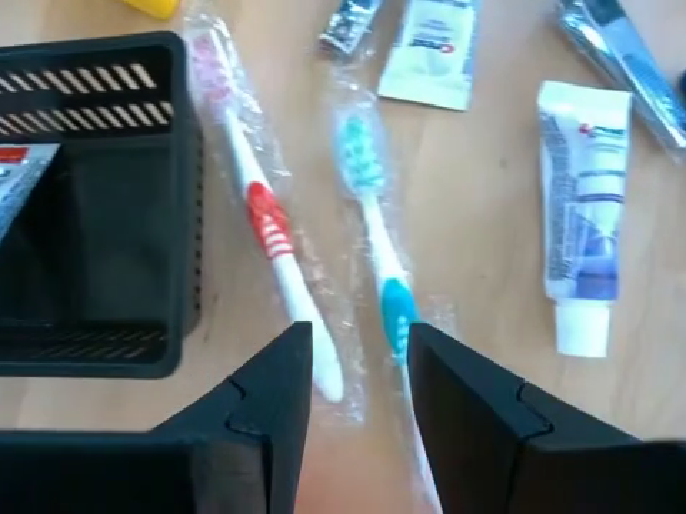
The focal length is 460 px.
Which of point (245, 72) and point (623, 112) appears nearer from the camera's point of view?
point (623, 112)

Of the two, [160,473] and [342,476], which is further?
[342,476]

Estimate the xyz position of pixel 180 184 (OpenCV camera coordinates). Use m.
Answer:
(-0.053, -0.023, 0.147)

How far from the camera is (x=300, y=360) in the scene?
3.25 inches

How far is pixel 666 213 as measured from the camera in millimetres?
184

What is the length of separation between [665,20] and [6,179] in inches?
11.01

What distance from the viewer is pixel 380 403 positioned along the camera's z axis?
18.5cm

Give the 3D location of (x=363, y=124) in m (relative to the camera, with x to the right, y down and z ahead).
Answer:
(0.008, -0.051, 0.181)

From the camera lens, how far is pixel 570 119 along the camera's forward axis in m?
0.171

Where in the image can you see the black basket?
(26, 214)

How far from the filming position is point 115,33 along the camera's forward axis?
210mm

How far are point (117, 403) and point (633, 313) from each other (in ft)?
0.695

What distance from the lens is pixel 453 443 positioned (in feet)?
0.261

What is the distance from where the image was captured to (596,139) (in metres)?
0.169

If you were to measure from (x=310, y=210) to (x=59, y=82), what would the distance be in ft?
0.350

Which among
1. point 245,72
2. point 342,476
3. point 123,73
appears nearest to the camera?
point 123,73

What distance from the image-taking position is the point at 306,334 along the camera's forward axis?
3.75 inches

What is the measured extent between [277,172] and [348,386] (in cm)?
9.4
